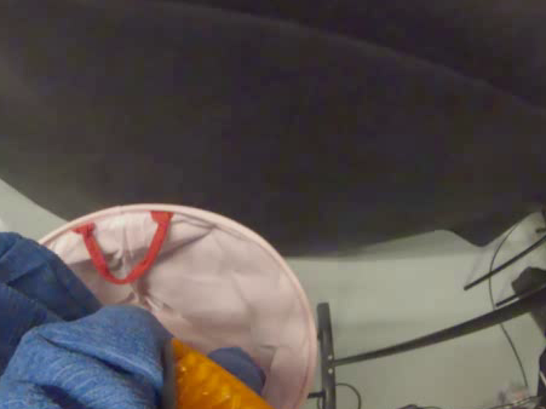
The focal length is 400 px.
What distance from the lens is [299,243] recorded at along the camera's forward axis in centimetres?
91.1

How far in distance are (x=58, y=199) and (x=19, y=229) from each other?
213 millimetres

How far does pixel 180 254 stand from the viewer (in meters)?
0.564

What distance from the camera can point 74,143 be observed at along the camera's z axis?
25.27 inches

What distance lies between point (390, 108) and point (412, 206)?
28.3 cm

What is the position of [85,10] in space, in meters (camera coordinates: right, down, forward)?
(-0.211, -0.276, 0.378)

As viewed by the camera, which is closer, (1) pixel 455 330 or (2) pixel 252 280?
(1) pixel 455 330

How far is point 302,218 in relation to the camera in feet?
2.603

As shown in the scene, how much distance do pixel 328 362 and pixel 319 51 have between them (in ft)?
2.447

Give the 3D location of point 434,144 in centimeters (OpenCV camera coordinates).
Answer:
(24.5, -9.3, 53.1)

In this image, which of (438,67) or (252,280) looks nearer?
(438,67)

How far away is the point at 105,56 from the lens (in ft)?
1.458

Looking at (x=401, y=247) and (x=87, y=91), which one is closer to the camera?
(x=87, y=91)

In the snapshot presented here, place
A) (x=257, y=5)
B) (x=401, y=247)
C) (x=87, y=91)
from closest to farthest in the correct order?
(x=257, y=5) < (x=87, y=91) < (x=401, y=247)

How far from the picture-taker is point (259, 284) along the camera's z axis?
0.523 metres

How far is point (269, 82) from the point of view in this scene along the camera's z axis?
1.549ft

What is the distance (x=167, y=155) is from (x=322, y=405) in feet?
2.403

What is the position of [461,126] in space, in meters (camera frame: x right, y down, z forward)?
(0.275, -0.114, 0.486)

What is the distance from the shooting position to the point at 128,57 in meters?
0.447

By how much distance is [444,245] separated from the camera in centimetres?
108.9

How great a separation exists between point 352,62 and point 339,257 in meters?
0.698

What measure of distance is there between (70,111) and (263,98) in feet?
1.070

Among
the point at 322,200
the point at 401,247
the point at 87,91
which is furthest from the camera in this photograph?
the point at 401,247
